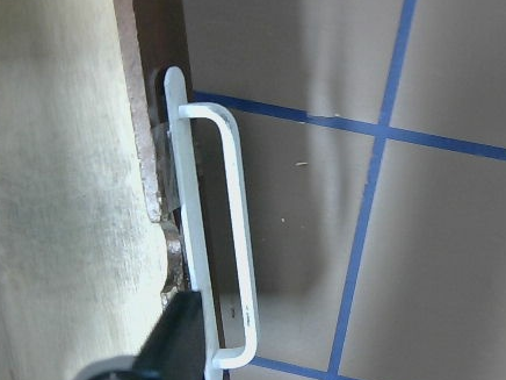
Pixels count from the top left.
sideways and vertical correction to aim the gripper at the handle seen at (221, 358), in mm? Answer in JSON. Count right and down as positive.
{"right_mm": -80, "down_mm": 112}
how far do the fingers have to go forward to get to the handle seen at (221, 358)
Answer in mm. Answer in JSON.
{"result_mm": 155}
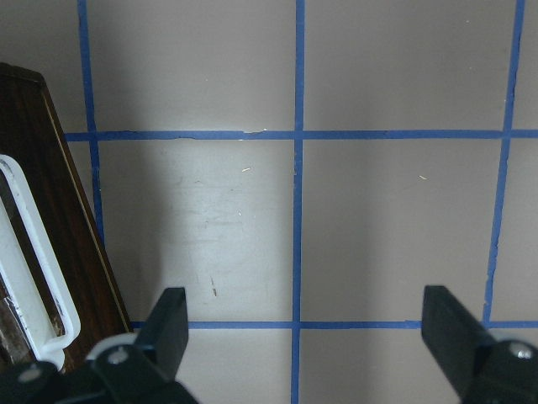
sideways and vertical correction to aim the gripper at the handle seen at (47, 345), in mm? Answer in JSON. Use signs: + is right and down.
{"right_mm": -203, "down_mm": 113}
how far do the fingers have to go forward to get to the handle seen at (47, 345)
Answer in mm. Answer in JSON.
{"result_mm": 140}
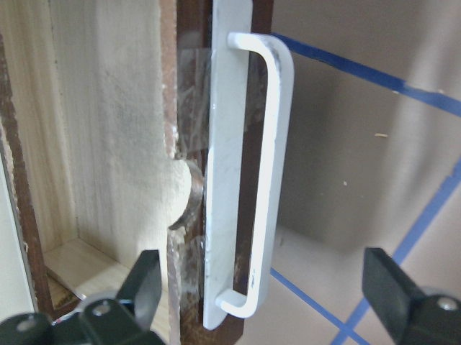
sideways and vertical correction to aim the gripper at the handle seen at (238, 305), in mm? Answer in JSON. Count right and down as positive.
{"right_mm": -11, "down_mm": 52}
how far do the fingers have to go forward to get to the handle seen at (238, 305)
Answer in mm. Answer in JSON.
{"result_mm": 37}
